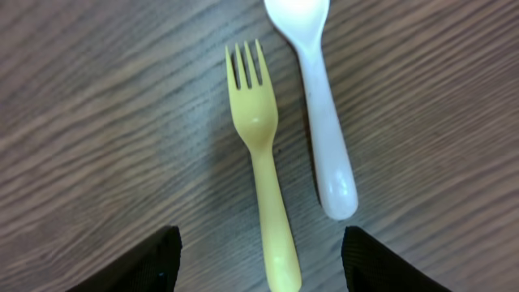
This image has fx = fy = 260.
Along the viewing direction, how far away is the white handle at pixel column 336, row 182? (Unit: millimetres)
Roughly 151 millimetres

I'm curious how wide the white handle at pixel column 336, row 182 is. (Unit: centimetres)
Roughly 1.7 centimetres

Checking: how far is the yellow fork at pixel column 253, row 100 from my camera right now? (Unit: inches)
Roughly 5.8 inches

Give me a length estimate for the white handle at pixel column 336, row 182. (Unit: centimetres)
Roughly 10.1 centimetres

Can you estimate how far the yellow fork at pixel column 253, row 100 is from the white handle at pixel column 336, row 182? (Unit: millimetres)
Roughly 66 millimetres

